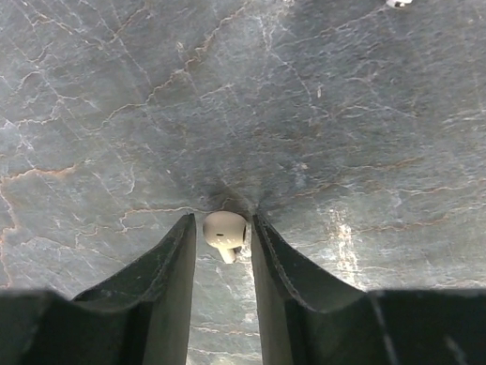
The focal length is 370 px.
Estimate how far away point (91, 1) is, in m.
0.121
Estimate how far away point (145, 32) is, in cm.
12.0
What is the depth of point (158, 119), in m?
0.140
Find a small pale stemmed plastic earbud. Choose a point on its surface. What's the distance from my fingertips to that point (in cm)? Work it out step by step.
Where the fingertips would meet: pixel (224, 221), depth ≈ 14.9 cm
Small pale stemmed plastic earbud: pixel (225, 226), depth ≈ 14.7 cm
Forward = object depth - fingertip depth = 14.7 - 14.9 = -0.2 cm
Right of the fingertips ≈ 0.1 cm
Down from the fingertips ≈ 0.2 cm
Distance = sqrt(forward^2 + right^2 + down^2) = sqrt((-0.2)^2 + 0.1^2 + 0.2^2) = 0.3 cm
